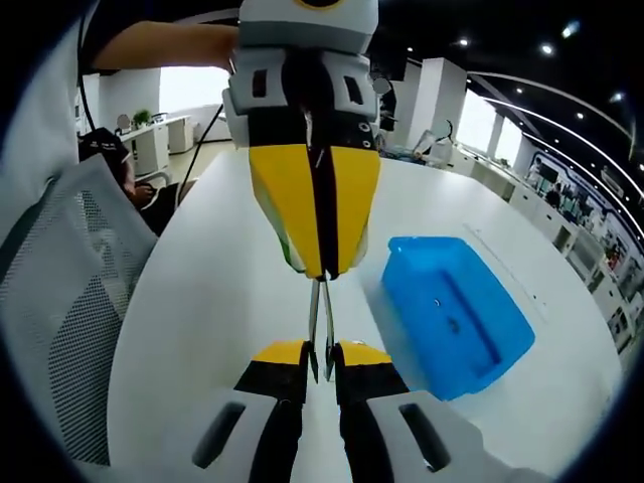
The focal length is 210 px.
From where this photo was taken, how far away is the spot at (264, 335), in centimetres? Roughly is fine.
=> 17
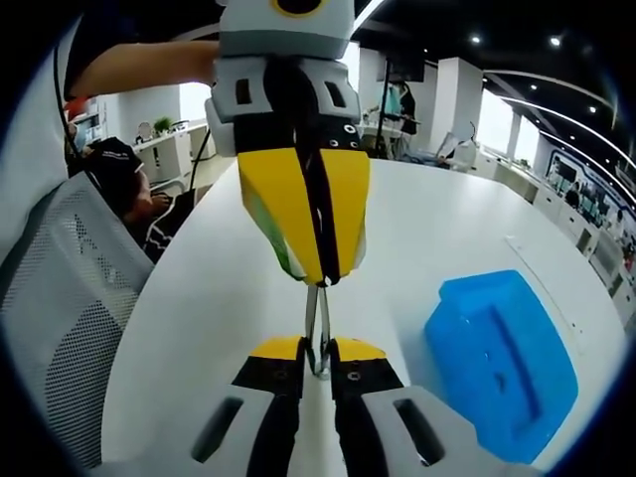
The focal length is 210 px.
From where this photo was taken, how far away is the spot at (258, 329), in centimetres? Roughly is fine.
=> 16
